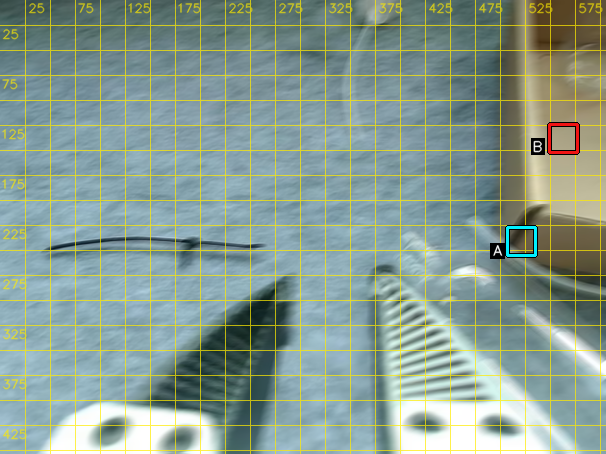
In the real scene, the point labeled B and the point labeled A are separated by 3.1 inches, point to point.
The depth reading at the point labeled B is 8.4 inches.
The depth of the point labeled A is 6.7 inches.
